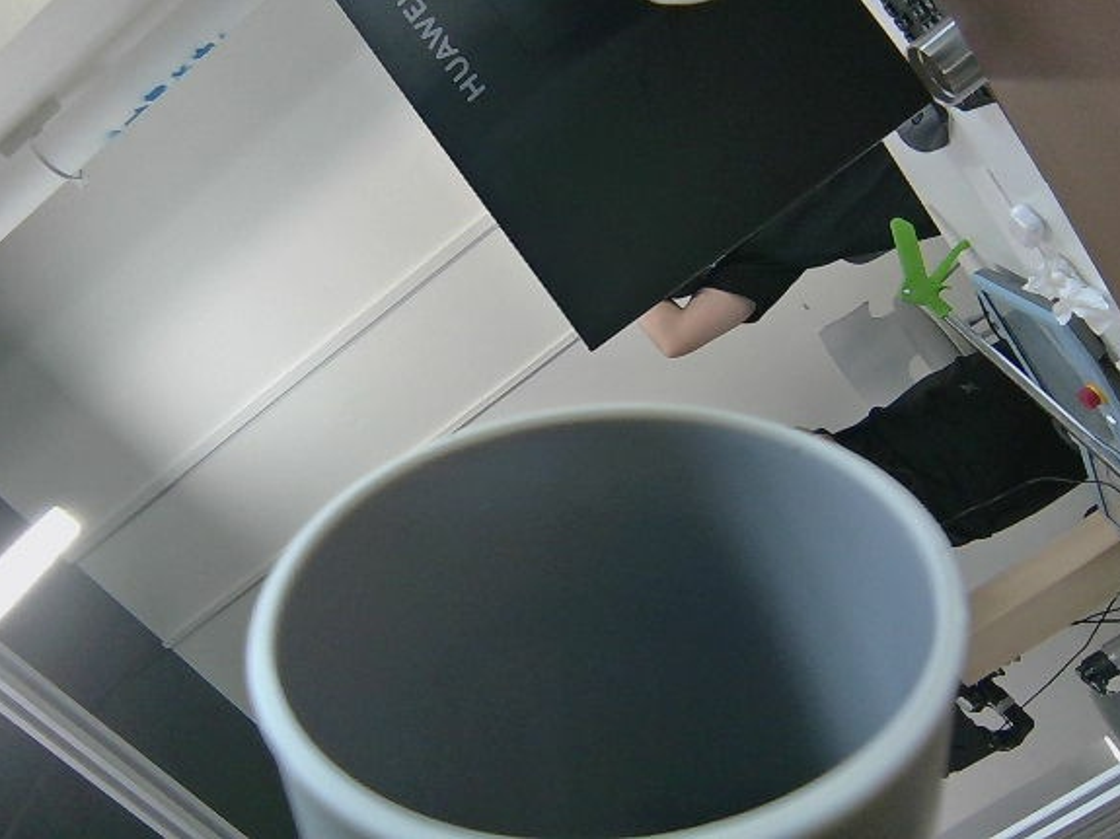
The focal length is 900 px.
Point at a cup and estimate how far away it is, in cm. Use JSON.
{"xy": [604, 623], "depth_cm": 15.8}
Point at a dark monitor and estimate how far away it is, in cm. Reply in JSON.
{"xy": [630, 133], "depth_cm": 69.3}
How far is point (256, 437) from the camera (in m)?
2.825
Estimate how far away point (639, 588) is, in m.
0.156
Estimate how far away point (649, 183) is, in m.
0.693
